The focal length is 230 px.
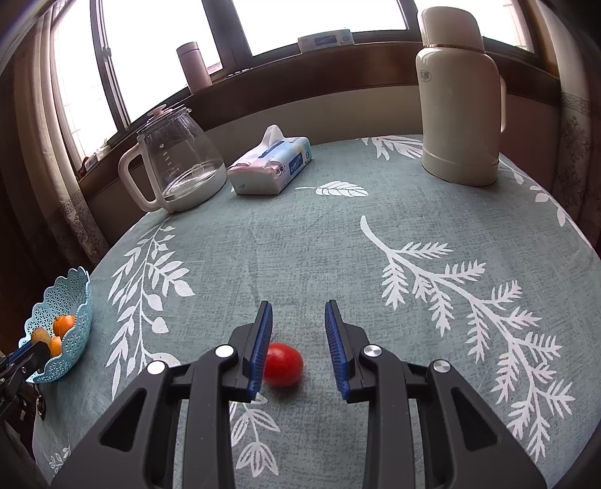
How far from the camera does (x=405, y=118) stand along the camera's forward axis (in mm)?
445

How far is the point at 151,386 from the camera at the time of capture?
54 mm

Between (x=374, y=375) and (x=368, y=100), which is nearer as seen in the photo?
(x=374, y=375)

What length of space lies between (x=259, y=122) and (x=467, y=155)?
1.539 feet

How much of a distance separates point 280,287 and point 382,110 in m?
0.484

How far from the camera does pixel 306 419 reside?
11.1 cm

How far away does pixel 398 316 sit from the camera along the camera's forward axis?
0.481 ft

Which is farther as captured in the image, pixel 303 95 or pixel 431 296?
pixel 303 95

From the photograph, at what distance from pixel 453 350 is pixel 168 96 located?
972mm

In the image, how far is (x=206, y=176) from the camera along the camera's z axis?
395 mm

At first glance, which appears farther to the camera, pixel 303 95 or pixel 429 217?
pixel 303 95

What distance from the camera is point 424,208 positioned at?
21.9 cm

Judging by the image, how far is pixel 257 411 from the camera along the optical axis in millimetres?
120

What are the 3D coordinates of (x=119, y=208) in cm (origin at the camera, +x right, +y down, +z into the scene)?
(-73.6, -16.5, 72.8)

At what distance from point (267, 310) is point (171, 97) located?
0.851 m

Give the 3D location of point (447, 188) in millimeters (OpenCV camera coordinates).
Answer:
(184, -74, 237)

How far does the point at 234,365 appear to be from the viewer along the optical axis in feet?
0.248

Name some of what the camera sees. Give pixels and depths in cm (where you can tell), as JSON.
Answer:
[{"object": "cream vacuum flask", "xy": [460, 94], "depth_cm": 17.5}, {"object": "basket", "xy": [71, 338]}, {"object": "soft tissue pack", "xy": [271, 166], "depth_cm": 31.6}, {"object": "clear glass kettle", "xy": [180, 158]}]
